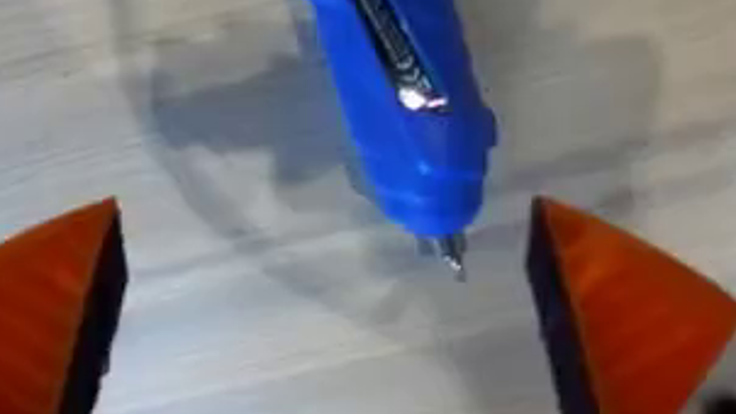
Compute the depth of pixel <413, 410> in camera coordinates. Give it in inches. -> Approximately 15.1 in.
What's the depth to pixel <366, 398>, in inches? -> Approximately 14.9 in.
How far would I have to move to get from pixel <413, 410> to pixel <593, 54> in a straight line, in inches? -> Looks like 6.5 in.
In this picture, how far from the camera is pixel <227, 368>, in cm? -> It's about 36.9 cm away.
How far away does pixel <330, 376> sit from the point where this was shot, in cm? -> Somewhere near 37.4 cm.
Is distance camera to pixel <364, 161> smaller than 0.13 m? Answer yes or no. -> No.
